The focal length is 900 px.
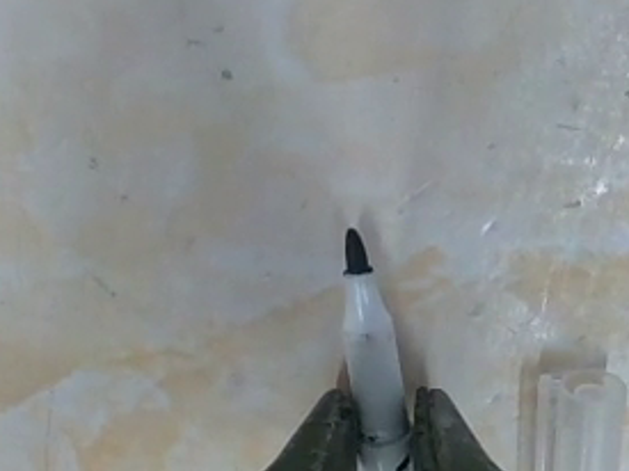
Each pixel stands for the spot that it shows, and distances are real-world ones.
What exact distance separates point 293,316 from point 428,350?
0.02 m

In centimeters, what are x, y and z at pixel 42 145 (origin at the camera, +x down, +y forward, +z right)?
(-1.3, 13.3, -3.9)

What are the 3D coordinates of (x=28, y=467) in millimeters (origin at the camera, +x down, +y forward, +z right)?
(40, 153, -48)

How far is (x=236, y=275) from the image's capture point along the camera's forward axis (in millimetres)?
141

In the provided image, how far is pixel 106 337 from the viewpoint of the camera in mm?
144

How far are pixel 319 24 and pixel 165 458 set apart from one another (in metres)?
0.08

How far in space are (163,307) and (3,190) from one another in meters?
0.03

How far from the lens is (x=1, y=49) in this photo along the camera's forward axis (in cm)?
12.8

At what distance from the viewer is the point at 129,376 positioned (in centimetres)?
14.7

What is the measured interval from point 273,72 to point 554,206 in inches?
1.88

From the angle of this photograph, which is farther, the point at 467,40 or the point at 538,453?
the point at 538,453

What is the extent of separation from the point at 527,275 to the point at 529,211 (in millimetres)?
11

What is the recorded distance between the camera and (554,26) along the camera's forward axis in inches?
5.05

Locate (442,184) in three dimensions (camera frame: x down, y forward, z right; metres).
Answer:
(-0.008, 0.136, 0.020)

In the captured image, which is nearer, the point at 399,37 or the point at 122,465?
the point at 399,37

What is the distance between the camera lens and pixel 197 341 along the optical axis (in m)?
0.14

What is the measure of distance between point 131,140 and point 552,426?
0.279 ft

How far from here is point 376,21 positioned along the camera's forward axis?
12.7 cm

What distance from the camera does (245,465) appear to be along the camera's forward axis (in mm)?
154

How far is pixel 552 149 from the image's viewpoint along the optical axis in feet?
0.44
